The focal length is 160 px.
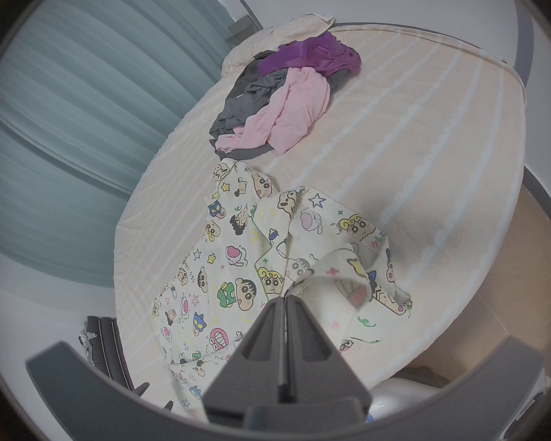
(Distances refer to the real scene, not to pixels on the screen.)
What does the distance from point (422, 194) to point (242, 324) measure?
0.348 meters

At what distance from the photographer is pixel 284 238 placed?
0.245 m

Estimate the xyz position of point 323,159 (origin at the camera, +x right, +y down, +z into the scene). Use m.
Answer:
(0.086, -0.109, 0.275)

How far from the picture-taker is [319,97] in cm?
27.6

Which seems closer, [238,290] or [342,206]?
[342,206]

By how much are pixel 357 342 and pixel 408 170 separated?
0.256 m

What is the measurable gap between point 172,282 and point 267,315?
425 millimetres

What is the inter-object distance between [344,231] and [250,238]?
0.502 feet

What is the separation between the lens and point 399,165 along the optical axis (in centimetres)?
20.3

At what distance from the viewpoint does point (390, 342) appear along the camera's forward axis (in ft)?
0.473

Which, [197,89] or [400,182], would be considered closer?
[400,182]

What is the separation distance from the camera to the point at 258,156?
14.29 inches

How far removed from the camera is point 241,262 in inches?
11.32

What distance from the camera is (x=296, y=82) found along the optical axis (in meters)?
0.267

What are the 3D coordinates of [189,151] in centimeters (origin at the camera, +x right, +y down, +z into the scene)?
(-36.0, -28.3, 59.6)

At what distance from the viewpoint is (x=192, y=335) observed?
295mm

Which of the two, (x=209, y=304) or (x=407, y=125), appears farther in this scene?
(x=209, y=304)

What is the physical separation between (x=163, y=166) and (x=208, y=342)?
2.758 feet

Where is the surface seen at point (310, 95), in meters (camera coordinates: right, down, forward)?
(0.069, -0.252, 0.271)

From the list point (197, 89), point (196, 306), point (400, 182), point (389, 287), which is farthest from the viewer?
point (197, 89)

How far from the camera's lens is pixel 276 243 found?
0.252 m

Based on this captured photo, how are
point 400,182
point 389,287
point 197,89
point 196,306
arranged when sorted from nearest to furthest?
point 389,287
point 400,182
point 196,306
point 197,89

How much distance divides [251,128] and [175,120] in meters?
1.251
